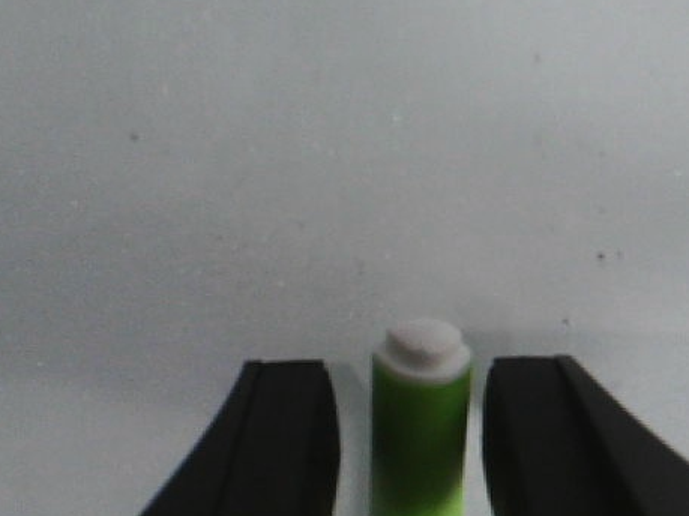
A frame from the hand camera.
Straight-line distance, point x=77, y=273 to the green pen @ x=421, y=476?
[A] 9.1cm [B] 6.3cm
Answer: B
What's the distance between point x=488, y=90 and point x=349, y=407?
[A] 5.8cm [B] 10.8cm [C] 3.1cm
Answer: A
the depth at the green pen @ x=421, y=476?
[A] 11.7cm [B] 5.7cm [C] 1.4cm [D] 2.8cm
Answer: A
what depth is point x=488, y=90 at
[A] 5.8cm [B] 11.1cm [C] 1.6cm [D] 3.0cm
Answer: B
